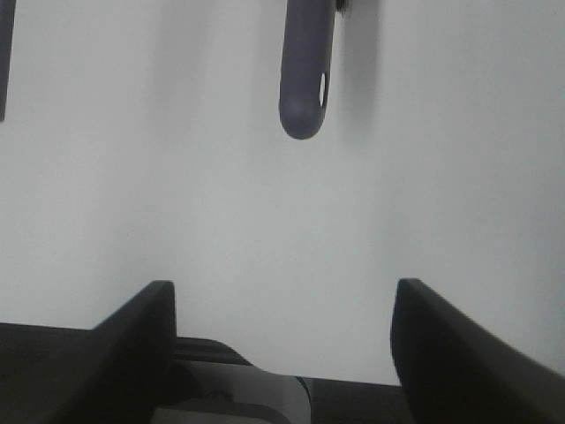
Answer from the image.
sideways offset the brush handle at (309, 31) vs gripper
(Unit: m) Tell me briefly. Looks like 0.019 m to the right.
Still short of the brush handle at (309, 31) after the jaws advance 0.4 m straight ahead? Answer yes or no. No.
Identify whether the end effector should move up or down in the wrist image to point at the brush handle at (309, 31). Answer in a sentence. Shift up, then it points at the brush handle at (309, 31).
